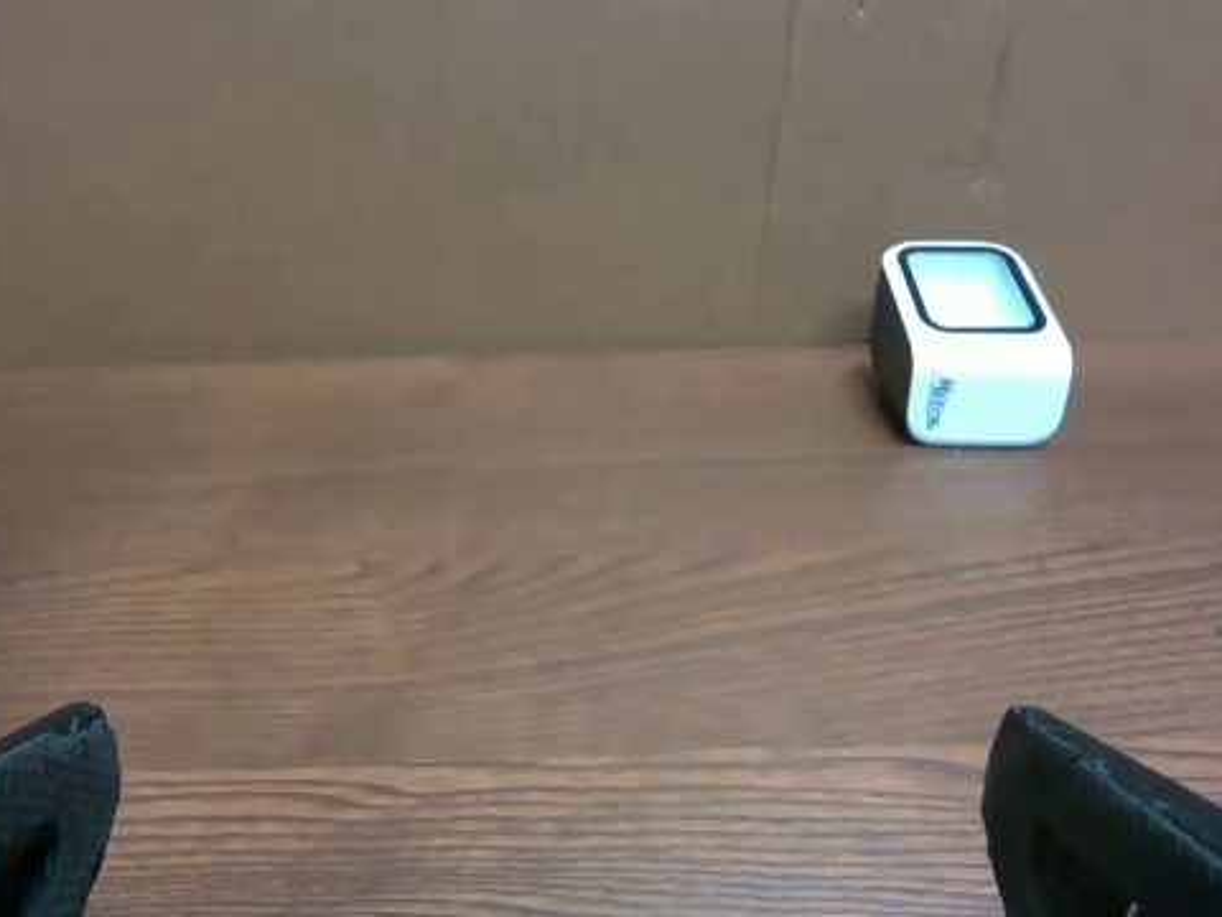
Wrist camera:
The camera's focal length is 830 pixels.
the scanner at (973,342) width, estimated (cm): 11.3
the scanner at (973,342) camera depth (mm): 470
